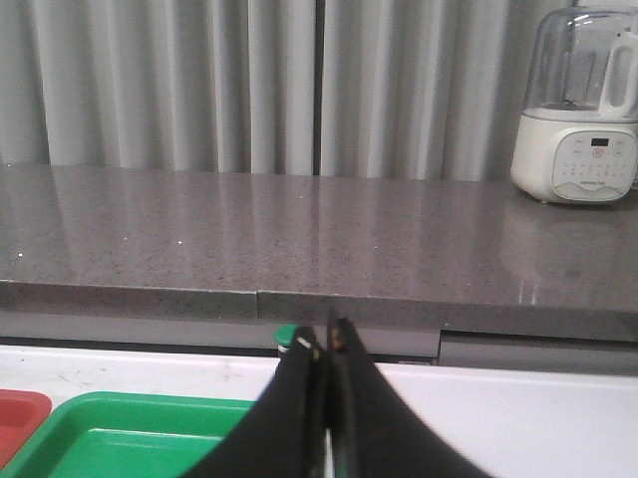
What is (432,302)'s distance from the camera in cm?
57.4

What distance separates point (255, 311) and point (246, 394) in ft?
0.314

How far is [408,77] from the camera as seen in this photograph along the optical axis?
1.009 metres

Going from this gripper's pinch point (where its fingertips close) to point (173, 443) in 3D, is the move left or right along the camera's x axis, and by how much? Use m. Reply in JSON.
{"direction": "left", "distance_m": 0.141}

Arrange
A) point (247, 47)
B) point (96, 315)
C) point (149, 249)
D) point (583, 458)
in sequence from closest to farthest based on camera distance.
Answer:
point (583, 458), point (96, 315), point (149, 249), point (247, 47)

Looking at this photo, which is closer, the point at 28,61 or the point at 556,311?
the point at 556,311

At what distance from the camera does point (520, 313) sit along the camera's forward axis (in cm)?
56.9

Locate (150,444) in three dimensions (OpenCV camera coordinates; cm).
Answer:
(-16.1, 21.1, 48.0)

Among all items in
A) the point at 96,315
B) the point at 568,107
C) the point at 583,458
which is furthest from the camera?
the point at 568,107

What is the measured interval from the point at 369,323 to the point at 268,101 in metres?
0.613

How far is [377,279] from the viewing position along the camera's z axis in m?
0.626

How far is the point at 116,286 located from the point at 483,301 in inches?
17.27

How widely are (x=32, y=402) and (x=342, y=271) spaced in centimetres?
37.1

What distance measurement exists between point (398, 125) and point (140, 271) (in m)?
0.633

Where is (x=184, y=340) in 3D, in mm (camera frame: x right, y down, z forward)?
(-169, 145, 635)

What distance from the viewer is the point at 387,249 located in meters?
0.721

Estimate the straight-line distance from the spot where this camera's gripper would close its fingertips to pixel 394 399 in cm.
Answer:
3.7

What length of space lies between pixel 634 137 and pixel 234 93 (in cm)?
76.5

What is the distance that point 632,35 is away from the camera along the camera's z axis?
0.804 metres

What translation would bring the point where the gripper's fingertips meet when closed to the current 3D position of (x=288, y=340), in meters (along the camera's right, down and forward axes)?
(-0.032, 0.088, 0.408)

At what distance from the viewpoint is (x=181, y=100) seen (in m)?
1.029

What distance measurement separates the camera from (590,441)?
0.496 meters

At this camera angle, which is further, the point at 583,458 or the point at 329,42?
the point at 329,42

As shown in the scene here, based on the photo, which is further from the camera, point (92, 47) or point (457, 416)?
point (92, 47)

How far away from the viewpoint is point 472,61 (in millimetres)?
1007

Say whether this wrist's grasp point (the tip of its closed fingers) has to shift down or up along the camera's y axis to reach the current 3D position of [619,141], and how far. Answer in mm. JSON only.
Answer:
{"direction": "up", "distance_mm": 180}

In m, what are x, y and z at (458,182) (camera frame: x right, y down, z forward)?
(0.314, -0.099, 1.088)
